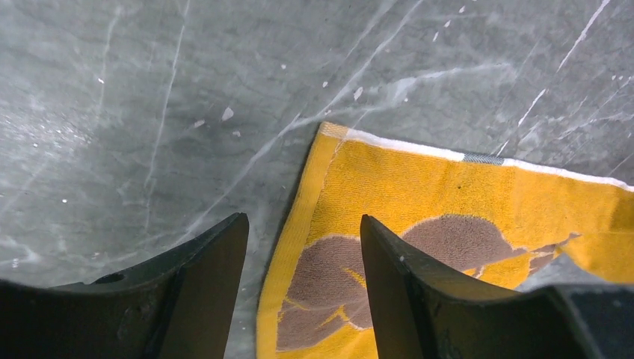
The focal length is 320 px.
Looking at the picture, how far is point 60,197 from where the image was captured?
13.3 centimetres

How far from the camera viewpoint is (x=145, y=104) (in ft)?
0.427

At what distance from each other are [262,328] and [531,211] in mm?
236

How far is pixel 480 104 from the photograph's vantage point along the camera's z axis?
0.679 ft

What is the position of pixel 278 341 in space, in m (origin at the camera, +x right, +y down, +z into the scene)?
(-0.027, 0.116, 0.233)

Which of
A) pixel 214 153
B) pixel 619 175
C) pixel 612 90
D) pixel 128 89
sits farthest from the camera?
pixel 619 175

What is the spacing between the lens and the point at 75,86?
0.387ft

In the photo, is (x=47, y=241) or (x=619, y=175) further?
(x=619, y=175)

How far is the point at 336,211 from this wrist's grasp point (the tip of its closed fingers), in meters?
0.047

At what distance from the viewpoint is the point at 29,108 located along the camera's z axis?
116 mm

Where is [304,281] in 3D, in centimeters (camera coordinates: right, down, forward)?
(-0.7, 6.2, 20.1)

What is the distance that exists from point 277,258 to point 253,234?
0.020 m

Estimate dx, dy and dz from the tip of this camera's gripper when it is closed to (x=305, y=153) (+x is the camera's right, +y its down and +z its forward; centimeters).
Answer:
(0.0, -3.2, 2.2)

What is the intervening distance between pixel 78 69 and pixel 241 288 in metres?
0.139

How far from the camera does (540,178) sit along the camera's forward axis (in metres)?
0.268

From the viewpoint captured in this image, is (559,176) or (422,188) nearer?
(422,188)

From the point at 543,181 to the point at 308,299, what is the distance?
0.724 feet

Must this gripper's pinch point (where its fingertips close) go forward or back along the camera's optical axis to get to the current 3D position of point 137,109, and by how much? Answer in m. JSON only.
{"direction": "back", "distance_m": 0.020}

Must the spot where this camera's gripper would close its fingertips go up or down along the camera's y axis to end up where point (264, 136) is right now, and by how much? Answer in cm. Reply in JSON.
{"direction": "up", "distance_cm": 3.9}

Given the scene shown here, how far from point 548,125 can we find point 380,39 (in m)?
0.174

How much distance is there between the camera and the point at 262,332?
218mm

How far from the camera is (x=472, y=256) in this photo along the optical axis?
0.254 metres

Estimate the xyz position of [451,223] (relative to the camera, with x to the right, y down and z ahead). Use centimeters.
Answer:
(10.0, 3.1, 23.8)

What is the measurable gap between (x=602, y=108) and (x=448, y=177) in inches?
6.58

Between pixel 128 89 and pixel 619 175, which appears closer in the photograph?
pixel 128 89

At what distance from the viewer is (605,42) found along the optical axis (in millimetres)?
229

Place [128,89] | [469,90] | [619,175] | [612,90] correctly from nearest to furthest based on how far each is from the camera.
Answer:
1. [128,89]
2. [469,90]
3. [612,90]
4. [619,175]
